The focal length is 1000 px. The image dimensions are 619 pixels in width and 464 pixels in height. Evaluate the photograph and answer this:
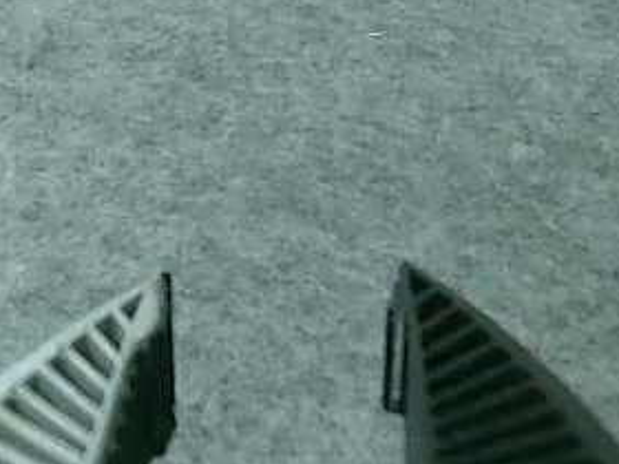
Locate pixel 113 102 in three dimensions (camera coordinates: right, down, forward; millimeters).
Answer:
(-65, -42, 324)

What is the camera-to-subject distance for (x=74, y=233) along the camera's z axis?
0.955 ft

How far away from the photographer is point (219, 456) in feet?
0.826

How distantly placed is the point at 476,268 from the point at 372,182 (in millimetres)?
42

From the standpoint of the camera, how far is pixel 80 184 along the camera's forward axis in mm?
302

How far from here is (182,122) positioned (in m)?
0.322

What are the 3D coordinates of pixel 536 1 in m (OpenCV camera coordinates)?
(0.087, -0.089, 0.380)

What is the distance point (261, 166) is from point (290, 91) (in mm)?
36

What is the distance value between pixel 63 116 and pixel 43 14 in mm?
53

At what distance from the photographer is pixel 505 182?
0.318 metres

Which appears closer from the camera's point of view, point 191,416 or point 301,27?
point 191,416

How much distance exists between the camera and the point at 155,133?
1.042 ft

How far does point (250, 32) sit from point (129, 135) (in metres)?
0.066

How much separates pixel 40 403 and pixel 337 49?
26.6 cm

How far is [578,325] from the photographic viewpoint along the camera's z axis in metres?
0.287

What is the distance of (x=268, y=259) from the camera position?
0.290 meters

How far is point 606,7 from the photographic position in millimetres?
382

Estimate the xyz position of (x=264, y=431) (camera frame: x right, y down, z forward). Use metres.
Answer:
(-0.012, 0.050, 0.257)

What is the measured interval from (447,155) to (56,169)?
0.124 m
